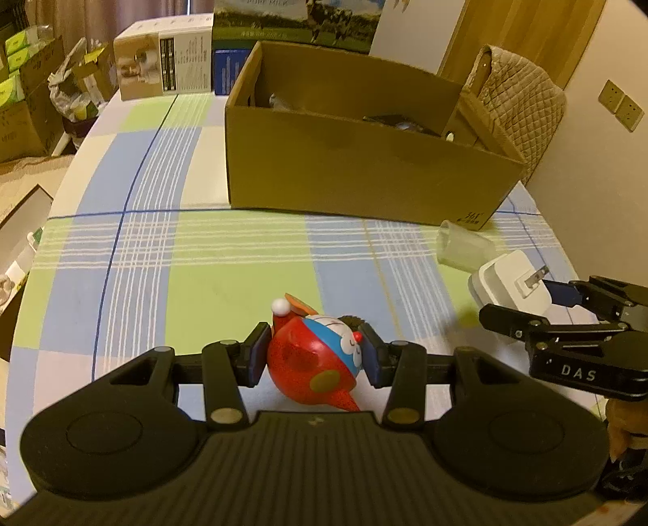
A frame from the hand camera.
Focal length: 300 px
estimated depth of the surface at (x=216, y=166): 0.363 m.
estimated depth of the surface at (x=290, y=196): 0.317 m.
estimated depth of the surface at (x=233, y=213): 0.326 m.
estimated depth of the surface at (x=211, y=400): 0.066 m.
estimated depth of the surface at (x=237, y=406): 0.064 m.
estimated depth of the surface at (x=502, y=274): 0.180 m.
